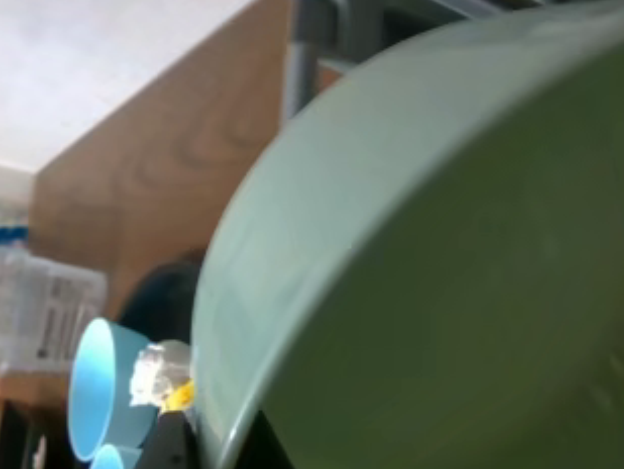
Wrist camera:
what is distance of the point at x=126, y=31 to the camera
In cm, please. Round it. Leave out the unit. 60
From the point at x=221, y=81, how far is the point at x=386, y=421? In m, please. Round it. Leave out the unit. 0.46
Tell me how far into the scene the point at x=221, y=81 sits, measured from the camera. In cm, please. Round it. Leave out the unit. 56
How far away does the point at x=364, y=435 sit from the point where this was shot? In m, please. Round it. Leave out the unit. 0.14
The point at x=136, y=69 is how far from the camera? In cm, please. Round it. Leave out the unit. 69
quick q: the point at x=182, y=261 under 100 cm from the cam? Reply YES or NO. YES
